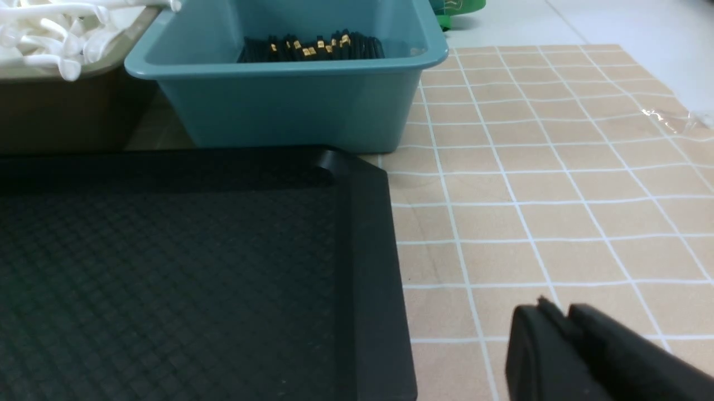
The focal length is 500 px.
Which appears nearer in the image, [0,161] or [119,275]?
[119,275]

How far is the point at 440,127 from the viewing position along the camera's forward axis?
1.475 ft

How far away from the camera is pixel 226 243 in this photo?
33.3cm

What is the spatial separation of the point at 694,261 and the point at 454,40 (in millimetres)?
390

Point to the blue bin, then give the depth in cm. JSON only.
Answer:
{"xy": [290, 106], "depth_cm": 36.9}

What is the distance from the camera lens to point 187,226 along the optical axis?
1.138 ft

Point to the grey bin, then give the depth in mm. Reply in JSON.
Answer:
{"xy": [62, 112], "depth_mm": 367}

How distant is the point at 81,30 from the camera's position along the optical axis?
1.398 feet

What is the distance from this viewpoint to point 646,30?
626 millimetres

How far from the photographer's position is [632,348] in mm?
88

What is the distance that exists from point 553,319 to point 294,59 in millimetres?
500

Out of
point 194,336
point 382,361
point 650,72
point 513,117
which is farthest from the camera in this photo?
point 650,72

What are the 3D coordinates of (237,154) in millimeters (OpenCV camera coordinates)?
(-100, -43, 393)

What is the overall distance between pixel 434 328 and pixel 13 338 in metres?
0.23

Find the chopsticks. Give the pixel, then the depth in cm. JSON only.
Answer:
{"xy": [313, 47], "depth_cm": 57.1}

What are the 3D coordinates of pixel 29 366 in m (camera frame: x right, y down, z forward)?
(-0.174, 0.081, 0.261)

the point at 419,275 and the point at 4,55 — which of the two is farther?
the point at 4,55

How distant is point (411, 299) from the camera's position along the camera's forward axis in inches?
11.68

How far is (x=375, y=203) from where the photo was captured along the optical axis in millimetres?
318

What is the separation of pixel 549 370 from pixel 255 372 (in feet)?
0.66

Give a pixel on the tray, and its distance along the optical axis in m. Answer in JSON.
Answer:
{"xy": [167, 267], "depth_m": 0.316}
